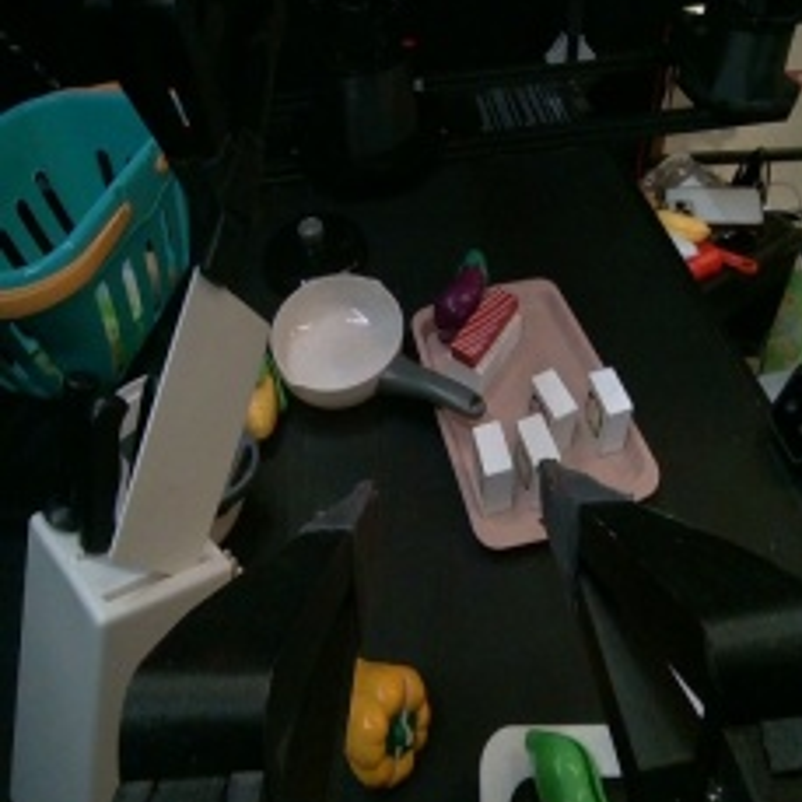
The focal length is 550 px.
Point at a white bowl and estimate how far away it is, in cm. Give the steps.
Position in the image: (344, 341)
Edges: (336, 274), (336, 408)
Span in the image = 408 - 274 = 134 px
Actual span ≈ 12.3 cm
Distance from the camera = focal length * actual span / span in the image = 550 * 12.3 / 134 = 50.5 cm
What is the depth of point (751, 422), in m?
0.463
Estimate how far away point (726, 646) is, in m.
0.072
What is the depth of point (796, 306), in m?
1.206
